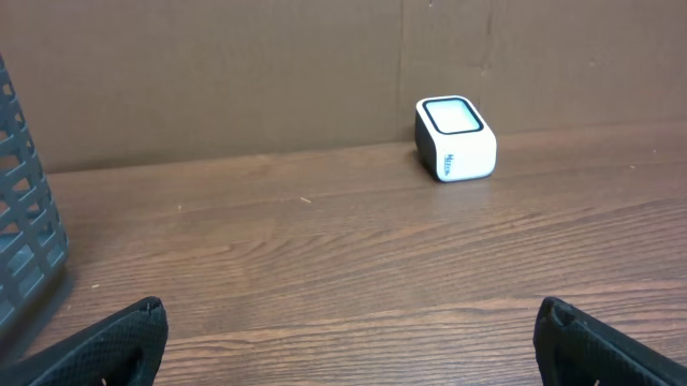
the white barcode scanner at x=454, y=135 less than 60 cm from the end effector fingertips yes
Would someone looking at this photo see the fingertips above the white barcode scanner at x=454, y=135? no
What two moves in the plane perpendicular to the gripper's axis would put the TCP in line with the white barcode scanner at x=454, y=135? 15.1 cm to the right and 6.6 cm down
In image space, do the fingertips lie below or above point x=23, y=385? above
